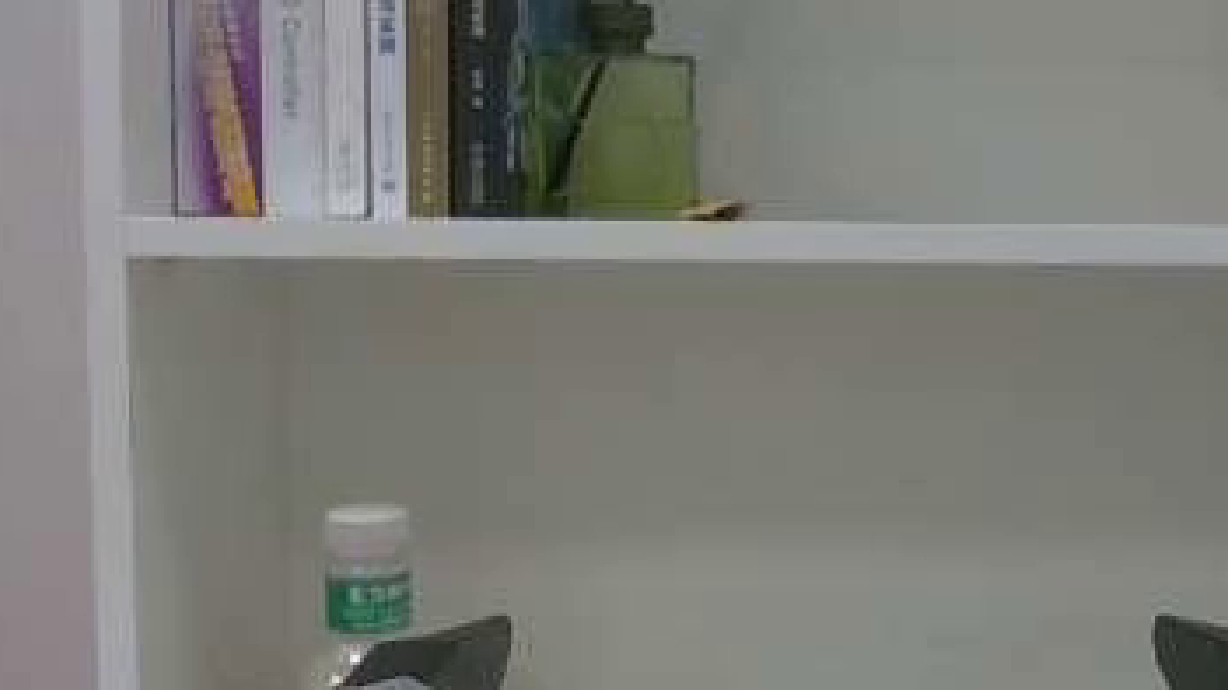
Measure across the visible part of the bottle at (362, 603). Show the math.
Actual span: about 4.1 cm
Edges: (323, 598), (410, 610)
Span in the image = sqrt((410 - 323)^2 + (610 - 598)^2) = 88 px
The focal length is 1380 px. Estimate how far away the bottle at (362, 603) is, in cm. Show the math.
Distance from the camera = focal length * actual span / span in the image = 1380 * 4.1 / 88 = 64.3 cm
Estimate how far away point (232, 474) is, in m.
0.763
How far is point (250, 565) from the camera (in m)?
0.793
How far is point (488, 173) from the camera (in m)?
0.675
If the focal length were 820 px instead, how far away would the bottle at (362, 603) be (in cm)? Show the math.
Distance from the camera = focal length * actual span / span in the image = 820 * 4.1 / 88 = 38.2 cm
